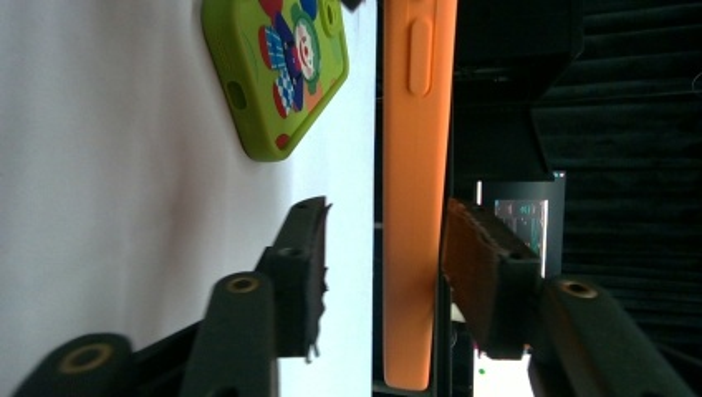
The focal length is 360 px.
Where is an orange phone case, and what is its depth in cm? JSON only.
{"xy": [419, 20], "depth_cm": 7.8}
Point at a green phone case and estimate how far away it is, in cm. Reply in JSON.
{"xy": [277, 38], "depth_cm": 17.0}
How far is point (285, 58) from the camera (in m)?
0.178
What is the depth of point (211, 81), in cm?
14.0
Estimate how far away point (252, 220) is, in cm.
17.0
